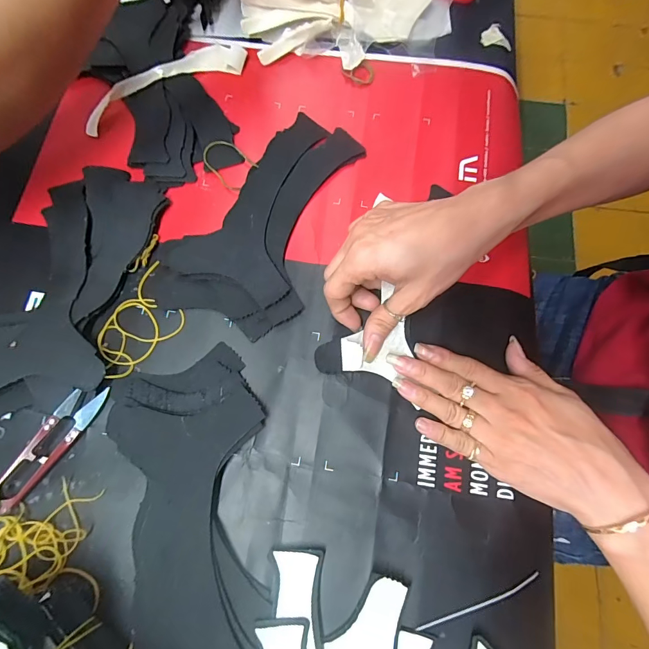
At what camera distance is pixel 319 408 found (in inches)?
10.88

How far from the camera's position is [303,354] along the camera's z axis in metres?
0.288

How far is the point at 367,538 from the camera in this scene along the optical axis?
249 millimetres

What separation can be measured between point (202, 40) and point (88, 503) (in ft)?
1.413

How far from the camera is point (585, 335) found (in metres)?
0.373

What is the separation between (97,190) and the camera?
1.037 feet

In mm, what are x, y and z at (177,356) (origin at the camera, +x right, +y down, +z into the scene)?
(-115, 25, 285)

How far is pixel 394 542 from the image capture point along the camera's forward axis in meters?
0.249

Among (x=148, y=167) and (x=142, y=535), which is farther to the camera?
(x=148, y=167)

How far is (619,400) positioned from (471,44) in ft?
1.193

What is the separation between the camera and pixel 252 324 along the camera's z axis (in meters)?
0.291

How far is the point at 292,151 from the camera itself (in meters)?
0.336

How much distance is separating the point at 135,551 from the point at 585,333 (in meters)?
0.438

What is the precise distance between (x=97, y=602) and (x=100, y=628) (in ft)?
0.049

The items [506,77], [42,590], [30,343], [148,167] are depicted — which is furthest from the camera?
[506,77]

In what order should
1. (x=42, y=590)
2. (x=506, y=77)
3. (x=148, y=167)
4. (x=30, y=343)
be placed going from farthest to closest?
1. (x=506, y=77)
2. (x=148, y=167)
3. (x=30, y=343)
4. (x=42, y=590)

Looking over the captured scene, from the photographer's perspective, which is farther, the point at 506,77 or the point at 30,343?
the point at 506,77

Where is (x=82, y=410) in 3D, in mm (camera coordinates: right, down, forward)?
(-178, 64, 268)

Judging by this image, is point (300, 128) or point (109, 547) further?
point (300, 128)

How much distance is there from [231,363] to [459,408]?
17.2 centimetres

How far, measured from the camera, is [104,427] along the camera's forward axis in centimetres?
26.8

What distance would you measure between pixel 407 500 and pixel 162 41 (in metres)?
0.469

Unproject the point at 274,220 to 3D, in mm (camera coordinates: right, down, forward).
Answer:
(-42, -87, 312)
